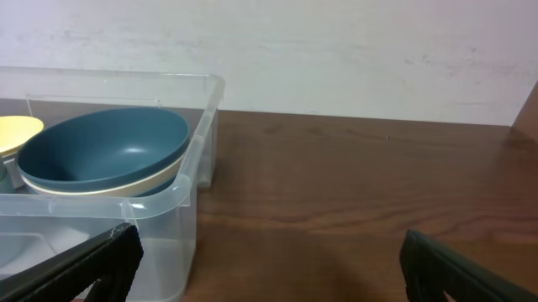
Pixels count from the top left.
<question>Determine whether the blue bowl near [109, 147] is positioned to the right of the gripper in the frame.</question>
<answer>no</answer>
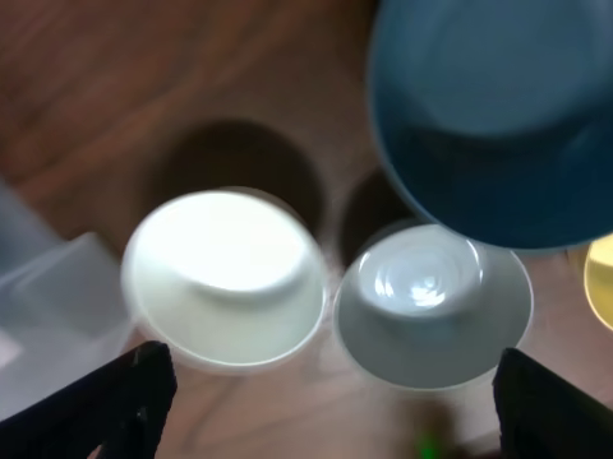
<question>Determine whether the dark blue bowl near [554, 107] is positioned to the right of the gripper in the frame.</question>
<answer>yes</answer>
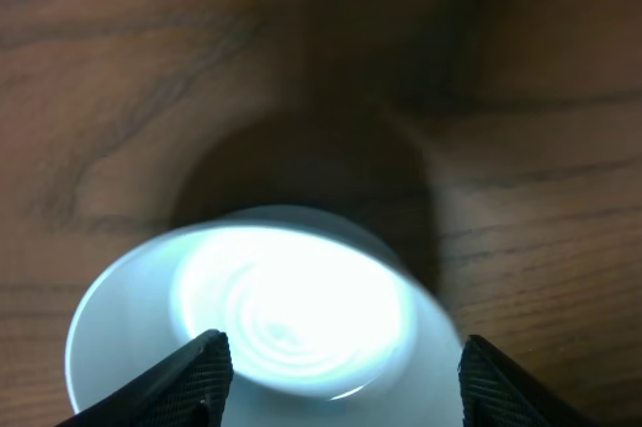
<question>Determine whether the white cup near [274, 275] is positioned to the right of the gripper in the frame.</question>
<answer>no</answer>
